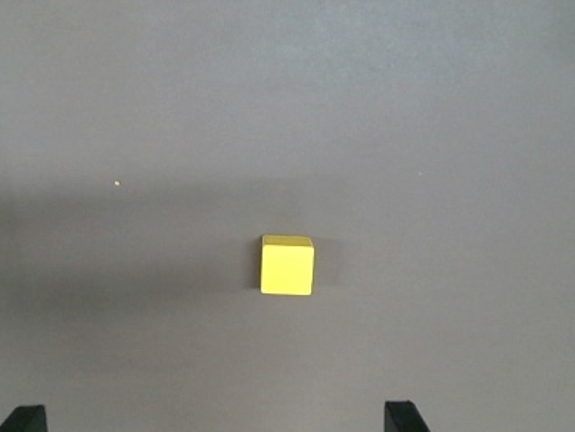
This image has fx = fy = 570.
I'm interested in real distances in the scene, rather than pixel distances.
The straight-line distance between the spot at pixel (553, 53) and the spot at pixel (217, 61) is 0.328m.
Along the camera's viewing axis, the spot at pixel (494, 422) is 0.646m out.
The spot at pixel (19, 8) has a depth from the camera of 0.534m.
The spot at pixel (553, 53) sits 0.566m from the camera.
